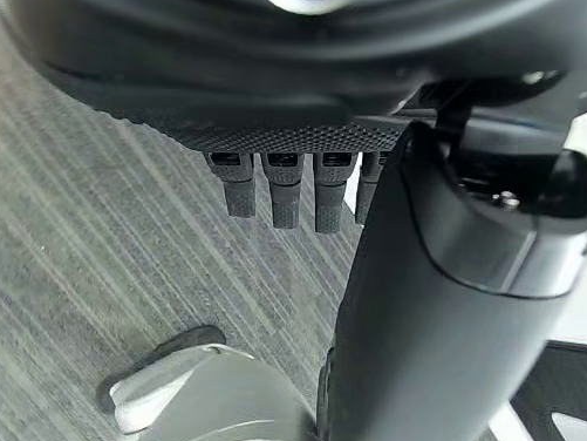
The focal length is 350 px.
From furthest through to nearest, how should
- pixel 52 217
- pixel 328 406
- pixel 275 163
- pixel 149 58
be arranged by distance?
1. pixel 52 217
2. pixel 275 163
3. pixel 328 406
4. pixel 149 58

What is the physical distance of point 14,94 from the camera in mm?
498

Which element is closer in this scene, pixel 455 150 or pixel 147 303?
pixel 455 150

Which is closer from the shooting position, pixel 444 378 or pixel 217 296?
pixel 444 378

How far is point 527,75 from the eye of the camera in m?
0.051

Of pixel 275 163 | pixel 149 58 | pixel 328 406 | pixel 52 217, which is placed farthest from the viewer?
pixel 52 217

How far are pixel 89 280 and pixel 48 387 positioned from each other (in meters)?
0.144

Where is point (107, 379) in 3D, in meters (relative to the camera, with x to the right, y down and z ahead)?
(-0.256, 0.219, 0.505)

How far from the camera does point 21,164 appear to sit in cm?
49.4

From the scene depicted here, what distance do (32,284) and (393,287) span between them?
0.570 metres

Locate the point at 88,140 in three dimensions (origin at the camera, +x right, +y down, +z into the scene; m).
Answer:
(-0.292, -0.114, 0.520)

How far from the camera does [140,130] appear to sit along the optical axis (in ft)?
1.773

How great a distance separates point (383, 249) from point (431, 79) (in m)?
0.028

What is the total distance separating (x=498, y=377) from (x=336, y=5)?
0.064m

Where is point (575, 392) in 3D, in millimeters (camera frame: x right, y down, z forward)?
(408, 248, 498)

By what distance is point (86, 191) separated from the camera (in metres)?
0.515

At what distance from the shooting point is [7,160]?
0.490m

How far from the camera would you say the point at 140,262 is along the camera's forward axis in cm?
53.1

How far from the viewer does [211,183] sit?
0.568 meters

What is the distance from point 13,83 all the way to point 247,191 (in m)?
0.510

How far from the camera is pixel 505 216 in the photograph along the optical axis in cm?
4.7

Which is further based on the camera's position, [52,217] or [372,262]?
[52,217]

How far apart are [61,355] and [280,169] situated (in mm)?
503
